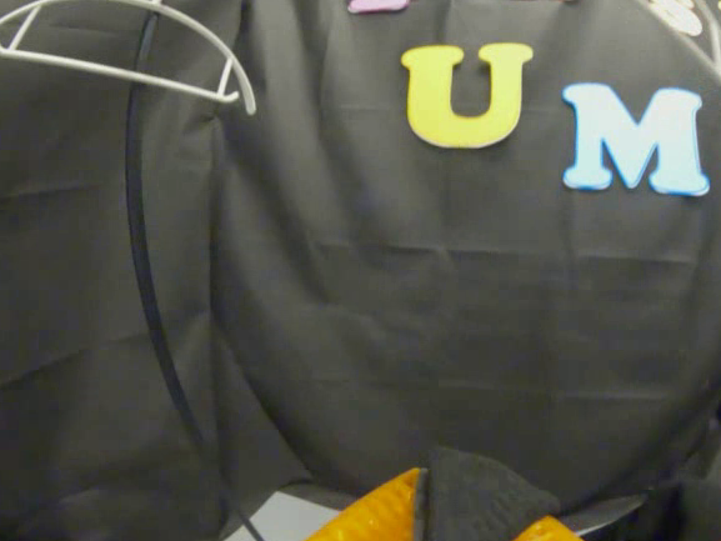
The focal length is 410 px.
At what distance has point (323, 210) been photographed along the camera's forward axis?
92.6cm

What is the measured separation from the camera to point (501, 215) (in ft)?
2.601

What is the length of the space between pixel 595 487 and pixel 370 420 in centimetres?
61.5

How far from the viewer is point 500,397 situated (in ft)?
2.609

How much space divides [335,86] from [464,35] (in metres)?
0.351

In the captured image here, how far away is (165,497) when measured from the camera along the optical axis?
741 mm

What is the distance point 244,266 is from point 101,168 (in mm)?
462

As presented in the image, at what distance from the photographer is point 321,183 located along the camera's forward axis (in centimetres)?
92.4

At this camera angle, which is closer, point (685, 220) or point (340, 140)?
point (685, 220)

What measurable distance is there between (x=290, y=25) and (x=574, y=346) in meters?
1.176

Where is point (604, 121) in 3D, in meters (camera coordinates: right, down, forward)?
(0.520, -0.379, 0.702)

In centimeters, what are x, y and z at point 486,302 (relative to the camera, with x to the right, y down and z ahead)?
(26.3, 7.9, 80.6)

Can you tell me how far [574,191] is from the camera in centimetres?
73.3

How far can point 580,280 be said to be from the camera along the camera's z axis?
2.412ft

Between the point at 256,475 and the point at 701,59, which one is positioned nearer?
the point at 701,59

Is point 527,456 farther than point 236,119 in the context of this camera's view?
No

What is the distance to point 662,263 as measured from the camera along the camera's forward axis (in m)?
0.668
